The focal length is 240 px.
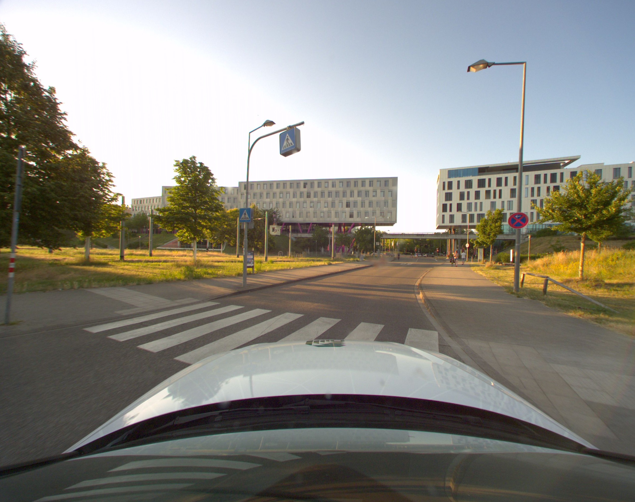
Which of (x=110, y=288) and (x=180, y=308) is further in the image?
(x=110, y=288)

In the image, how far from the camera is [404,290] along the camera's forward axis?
9.32 m

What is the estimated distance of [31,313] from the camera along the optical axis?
18.0 feet

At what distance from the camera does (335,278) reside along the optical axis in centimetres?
1378

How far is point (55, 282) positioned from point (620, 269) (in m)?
25.7

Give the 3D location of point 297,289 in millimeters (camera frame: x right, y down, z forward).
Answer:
(-980, 1599, 9576)

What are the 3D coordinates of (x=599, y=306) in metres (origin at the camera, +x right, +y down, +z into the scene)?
(7.05, 1.43, 6.03)

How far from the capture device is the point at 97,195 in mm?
13387

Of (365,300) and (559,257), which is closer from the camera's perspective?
(365,300)

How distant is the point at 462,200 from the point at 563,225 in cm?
7025

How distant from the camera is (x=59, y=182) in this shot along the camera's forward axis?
1202 cm

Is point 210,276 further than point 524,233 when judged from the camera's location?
No

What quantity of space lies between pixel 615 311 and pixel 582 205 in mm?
8181

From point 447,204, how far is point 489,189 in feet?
38.6

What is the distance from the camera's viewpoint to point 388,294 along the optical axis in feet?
27.5

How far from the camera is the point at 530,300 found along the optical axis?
6.91 meters

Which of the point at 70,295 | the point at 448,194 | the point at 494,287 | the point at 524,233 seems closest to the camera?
the point at 70,295

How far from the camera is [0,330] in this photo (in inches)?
174

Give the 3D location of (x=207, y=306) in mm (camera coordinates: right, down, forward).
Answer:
(-3190, 1568, 6600)

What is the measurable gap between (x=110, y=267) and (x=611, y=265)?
32.4m

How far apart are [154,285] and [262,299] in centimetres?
496

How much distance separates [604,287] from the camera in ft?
32.7

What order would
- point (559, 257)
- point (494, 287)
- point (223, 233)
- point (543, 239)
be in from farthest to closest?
point (543, 239) > point (223, 233) > point (559, 257) > point (494, 287)
